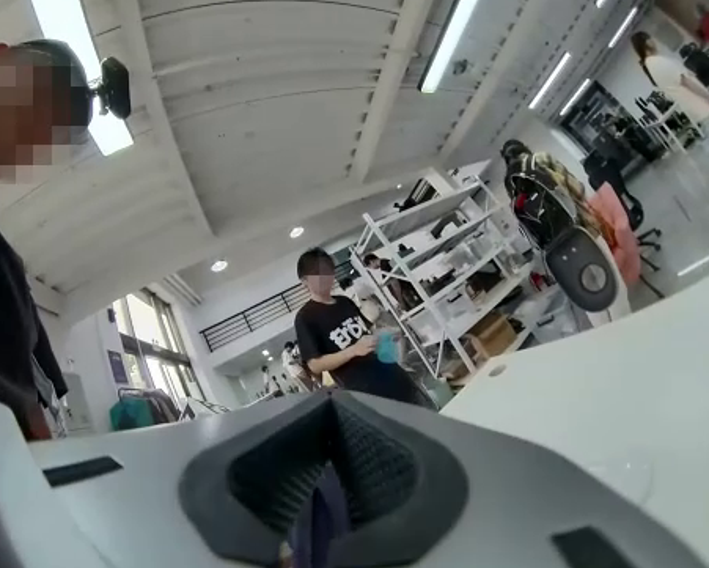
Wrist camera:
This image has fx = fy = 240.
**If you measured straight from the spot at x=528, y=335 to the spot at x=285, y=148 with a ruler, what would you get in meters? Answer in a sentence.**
The spot at x=285, y=148 lies at a distance from the spot at x=528, y=335 of about 3.25 m.

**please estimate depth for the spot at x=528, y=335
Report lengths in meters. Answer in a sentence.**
The image puts the spot at x=528, y=335 at a depth of 2.28 m.

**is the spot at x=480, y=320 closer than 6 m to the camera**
Yes.

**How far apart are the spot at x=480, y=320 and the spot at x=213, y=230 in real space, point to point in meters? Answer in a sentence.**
A straight line from the spot at x=480, y=320 to the spot at x=213, y=230 would be 3.04 m long.

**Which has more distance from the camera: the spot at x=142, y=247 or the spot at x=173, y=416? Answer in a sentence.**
Checking the spot at x=173, y=416 against the spot at x=142, y=247, the farther from the camera turns out to be the spot at x=173, y=416.

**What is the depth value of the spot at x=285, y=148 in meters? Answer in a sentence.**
Measured from the camera, the spot at x=285, y=148 is 2.17 m away.

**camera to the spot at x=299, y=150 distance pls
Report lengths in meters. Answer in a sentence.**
In camera coordinates, the spot at x=299, y=150 has a depth of 2.31 m.

